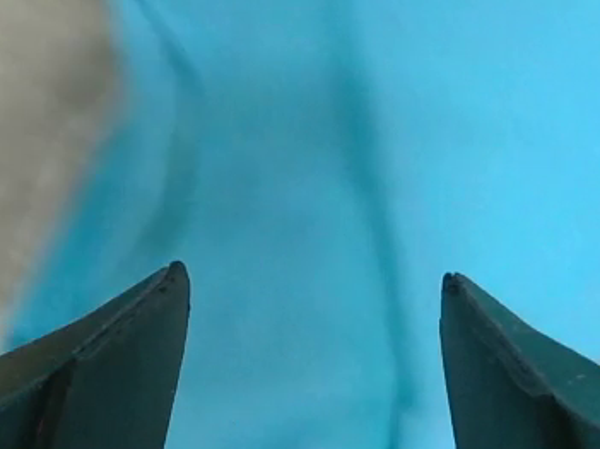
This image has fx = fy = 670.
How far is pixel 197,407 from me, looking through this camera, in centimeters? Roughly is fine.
About 27 centimeters.
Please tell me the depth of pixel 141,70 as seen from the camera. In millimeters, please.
About 225 millimeters.
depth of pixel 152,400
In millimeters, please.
About 124 millimeters.
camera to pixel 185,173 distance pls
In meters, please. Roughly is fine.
About 0.24 meters.
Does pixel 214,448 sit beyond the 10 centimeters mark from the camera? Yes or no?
Yes.
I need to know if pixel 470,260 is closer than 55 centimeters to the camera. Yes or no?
Yes.
